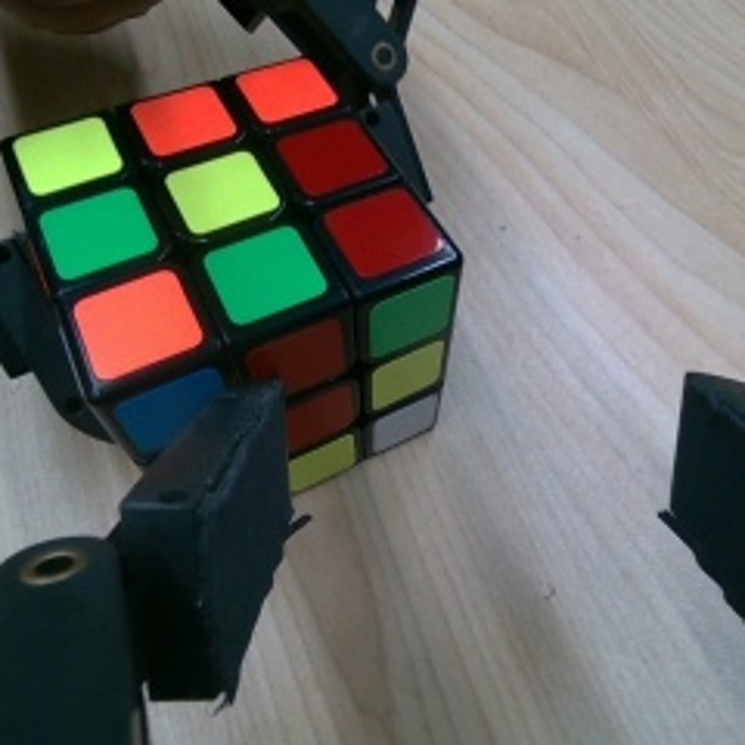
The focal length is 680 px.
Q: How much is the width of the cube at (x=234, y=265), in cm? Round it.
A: 6 centimetres.
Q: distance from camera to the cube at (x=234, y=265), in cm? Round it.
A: 8 centimetres.
